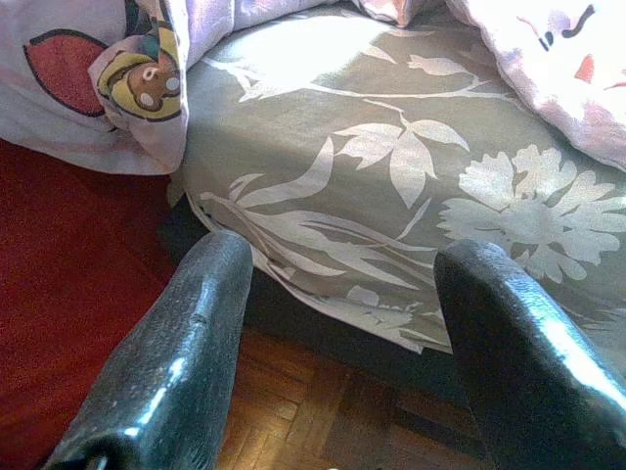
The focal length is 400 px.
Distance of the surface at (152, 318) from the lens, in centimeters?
about 6.4 cm
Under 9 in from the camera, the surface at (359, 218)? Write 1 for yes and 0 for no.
0
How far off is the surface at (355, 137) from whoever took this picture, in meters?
about 0.279 m
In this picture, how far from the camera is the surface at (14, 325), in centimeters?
about 40.1 cm
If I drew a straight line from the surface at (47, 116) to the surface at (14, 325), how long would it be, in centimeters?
about 22.8 cm
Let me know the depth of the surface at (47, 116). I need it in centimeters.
about 31.1 cm
